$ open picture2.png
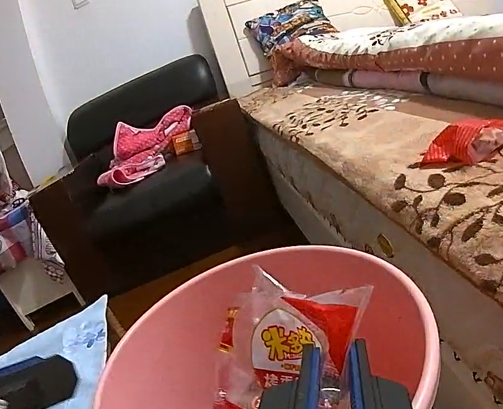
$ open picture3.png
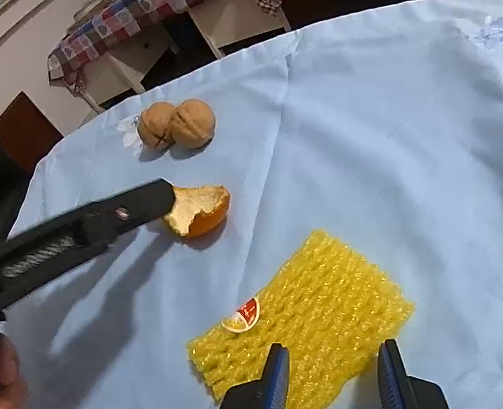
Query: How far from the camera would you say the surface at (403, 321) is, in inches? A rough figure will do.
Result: Approximately 5 inches
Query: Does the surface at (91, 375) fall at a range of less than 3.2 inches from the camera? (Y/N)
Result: N
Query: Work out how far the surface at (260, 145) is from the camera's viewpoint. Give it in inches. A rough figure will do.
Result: Approximately 9 inches
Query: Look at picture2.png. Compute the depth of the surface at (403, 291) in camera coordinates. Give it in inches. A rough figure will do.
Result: Approximately 8 inches
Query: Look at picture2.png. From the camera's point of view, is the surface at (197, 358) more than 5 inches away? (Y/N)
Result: Y
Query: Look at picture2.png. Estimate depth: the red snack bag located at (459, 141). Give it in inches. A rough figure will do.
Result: Approximately 14 inches
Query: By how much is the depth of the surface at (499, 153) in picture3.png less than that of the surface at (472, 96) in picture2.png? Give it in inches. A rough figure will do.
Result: 15 inches
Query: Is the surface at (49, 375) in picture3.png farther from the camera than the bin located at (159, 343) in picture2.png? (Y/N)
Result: N
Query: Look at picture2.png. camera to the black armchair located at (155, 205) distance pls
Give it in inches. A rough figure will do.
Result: Approximately 55 inches
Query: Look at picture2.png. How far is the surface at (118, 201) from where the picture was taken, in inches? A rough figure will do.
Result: Approximately 56 inches
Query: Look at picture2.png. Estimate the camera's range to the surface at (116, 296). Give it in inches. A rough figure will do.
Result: Approximately 59 inches
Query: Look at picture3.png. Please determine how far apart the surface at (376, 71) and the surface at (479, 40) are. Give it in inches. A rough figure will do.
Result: Approximately 3 inches
